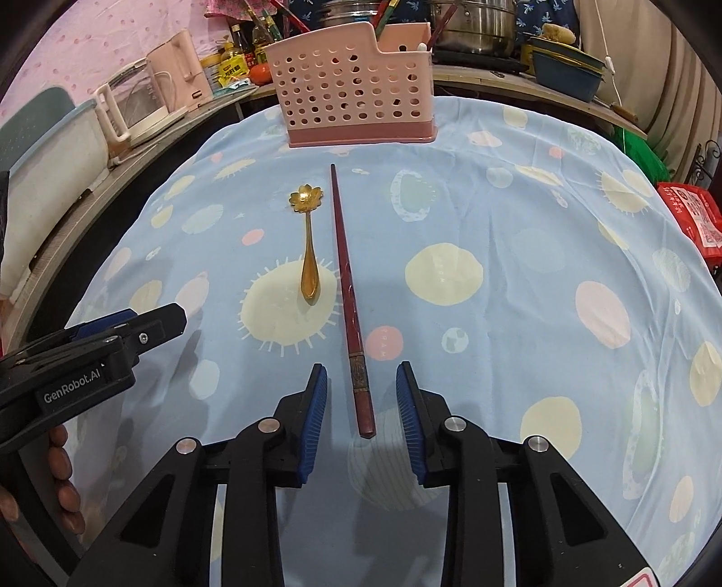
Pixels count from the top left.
<question>Which is nearer to the camera, would you say: the blue patterned tablecloth seen at (496, 216) or the pink perforated utensil holder seen at (356, 90)?</question>
<answer>That would be the blue patterned tablecloth.</answer>
<question>distance camera the gold spoon seen at (309, 252)</question>
<answer>0.184 m, roughly.</answer>
<question>camera to the dark red chopstick seen at (344, 270) distance pls</question>
<answer>Its depth is about 0.170 m.</answer>
<question>I want to know how far the spot at (549, 347) is from the camera.</question>
<answer>I'd estimate 0.121 m.</answer>
